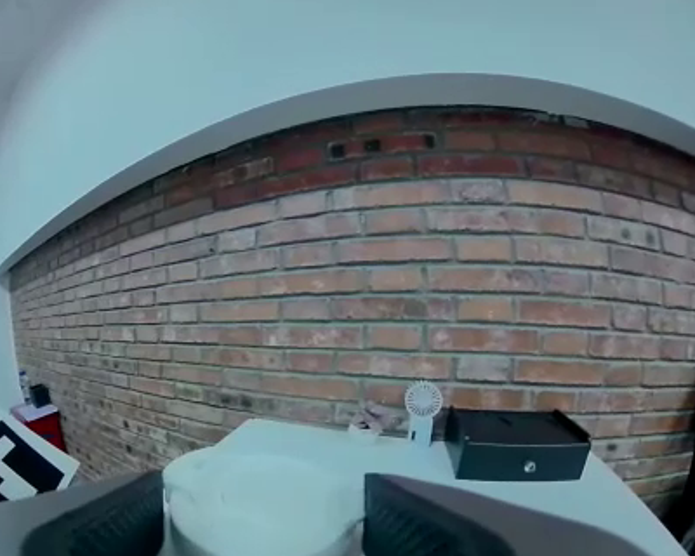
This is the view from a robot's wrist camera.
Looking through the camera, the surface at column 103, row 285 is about 26.8 inches away.
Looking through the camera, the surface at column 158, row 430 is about 23.3 inches away.
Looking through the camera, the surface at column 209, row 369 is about 23.0 inches away.
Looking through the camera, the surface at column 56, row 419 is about 26.4 inches away.
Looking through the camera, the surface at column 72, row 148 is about 23.1 inches away.
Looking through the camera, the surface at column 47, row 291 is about 30.0 inches away.
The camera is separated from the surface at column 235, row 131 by 20.7 inches.
